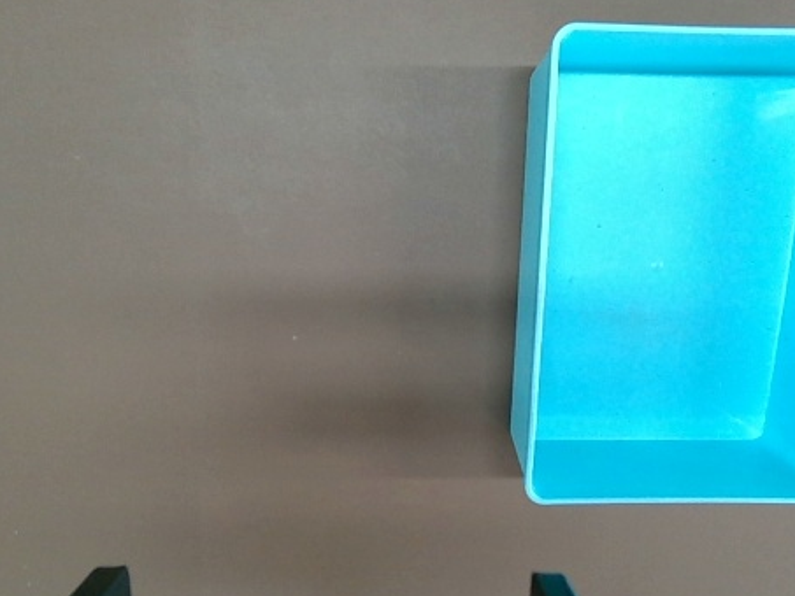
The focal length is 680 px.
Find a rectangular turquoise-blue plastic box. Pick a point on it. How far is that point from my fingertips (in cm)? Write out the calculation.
Where the fingertips would meet: pixel (337, 589), depth: about 16.4 cm
Rectangular turquoise-blue plastic box: pixel (718, 172), depth: about 53.2 cm
Ahead = object depth - fingertip depth = 53.2 - 16.4 = 36.8 cm
Right of the fingertips: about 27.6 cm
Down from the fingertips: about -19.4 cm
Straight-line distance = sqrt(ahead^2 + right^2 + down^2) = sqrt(36.8^2 + 27.6^2 + (-19.4)^2) = 49.9 cm
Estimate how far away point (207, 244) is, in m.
0.54
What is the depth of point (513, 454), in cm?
58.5
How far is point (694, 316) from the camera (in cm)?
55.7
